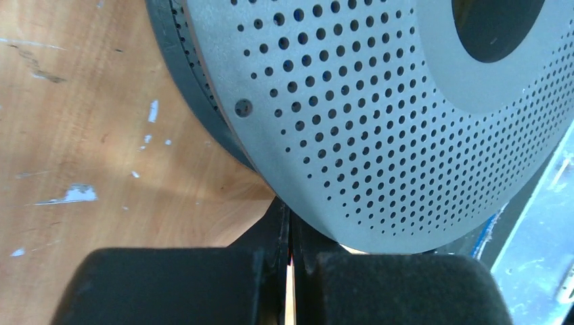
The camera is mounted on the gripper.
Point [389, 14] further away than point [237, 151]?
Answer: Nope
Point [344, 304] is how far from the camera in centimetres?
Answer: 3.1 cm
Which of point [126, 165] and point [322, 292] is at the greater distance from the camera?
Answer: Point [126, 165]
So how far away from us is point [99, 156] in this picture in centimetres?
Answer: 10.8 cm
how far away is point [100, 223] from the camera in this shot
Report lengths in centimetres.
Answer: 11.6 cm
